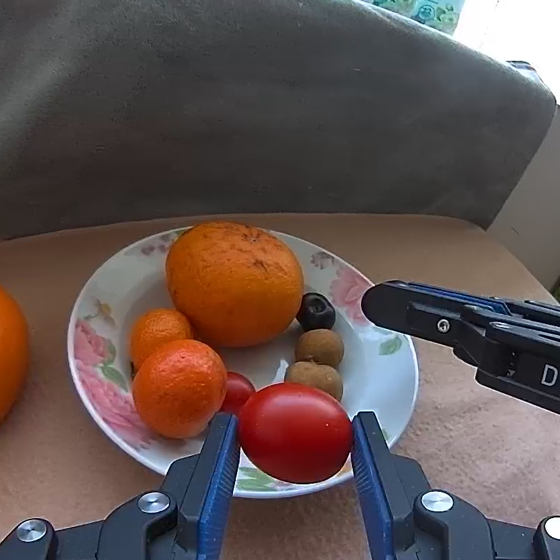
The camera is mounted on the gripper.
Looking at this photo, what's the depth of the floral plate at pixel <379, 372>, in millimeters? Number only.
219
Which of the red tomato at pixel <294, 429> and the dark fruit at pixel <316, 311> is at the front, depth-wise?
red tomato
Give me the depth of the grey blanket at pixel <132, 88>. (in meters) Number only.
0.191
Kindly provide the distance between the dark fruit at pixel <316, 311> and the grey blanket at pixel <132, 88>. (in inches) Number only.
6.5
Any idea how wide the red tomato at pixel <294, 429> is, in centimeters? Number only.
3.2
